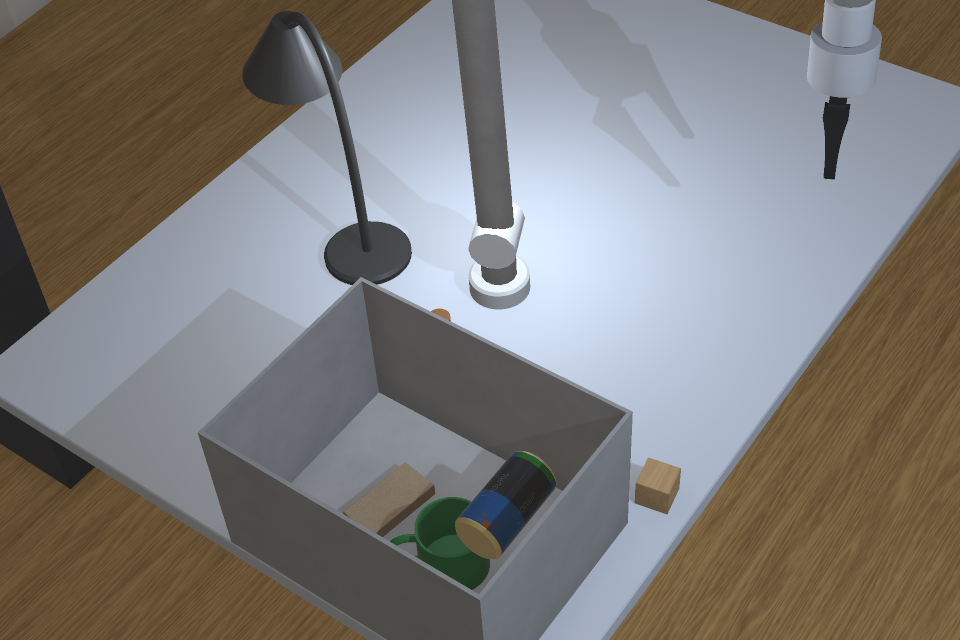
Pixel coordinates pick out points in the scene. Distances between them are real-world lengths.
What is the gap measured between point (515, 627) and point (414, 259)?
2.310ft

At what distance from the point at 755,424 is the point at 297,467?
0.605 m

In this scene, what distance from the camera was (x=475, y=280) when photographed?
2045mm

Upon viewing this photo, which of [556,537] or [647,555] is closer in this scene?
[556,537]

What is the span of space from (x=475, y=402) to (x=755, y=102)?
0.840 metres

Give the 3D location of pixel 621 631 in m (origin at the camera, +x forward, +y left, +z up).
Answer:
(2.601, -0.258, -0.568)

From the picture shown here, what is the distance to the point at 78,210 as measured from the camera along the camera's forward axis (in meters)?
3.466

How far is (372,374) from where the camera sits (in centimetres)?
191.6

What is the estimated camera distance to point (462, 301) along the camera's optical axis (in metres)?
2.066

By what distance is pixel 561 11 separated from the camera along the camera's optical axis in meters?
2.546

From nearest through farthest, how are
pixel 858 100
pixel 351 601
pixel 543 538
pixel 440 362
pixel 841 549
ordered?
pixel 543 538
pixel 351 601
pixel 440 362
pixel 858 100
pixel 841 549

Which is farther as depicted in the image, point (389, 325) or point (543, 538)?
point (389, 325)

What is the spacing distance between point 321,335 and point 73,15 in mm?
2614

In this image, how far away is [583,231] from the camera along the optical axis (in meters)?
2.154

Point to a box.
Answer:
[391,500]

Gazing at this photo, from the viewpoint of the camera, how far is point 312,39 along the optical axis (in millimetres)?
1889

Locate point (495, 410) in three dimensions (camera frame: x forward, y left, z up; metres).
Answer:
(1.798, -0.020, -0.114)

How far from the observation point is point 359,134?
2338 millimetres
